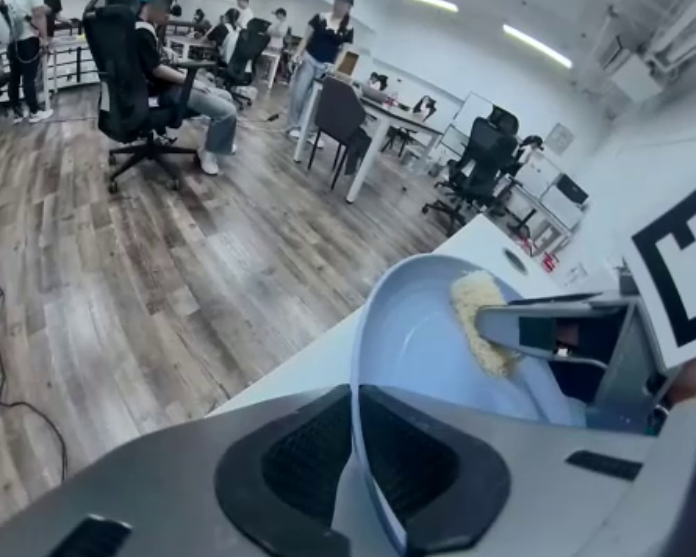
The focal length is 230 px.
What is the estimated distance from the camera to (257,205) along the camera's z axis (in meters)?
1.39

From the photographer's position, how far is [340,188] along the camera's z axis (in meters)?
1.95

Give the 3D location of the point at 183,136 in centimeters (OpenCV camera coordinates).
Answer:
(-141.9, -121.4, 161.4)

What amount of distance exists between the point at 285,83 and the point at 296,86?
166.01 inches

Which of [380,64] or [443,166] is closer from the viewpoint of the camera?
[443,166]

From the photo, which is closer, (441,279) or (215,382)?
(441,279)

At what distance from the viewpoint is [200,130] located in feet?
5.80

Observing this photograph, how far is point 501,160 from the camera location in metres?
1.71

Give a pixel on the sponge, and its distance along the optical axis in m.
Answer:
(473, 294), 0.191 m

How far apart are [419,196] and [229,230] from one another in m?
2.19

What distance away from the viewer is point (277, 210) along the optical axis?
56.28 inches

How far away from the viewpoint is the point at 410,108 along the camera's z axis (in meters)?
4.27

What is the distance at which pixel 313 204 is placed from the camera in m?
1.63

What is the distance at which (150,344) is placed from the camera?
686 millimetres

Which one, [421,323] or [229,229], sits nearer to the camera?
[421,323]

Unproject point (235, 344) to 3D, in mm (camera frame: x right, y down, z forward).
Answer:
(-420, 250, 822)

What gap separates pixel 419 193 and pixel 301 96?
172.8 cm

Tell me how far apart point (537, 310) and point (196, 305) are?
102.7 cm
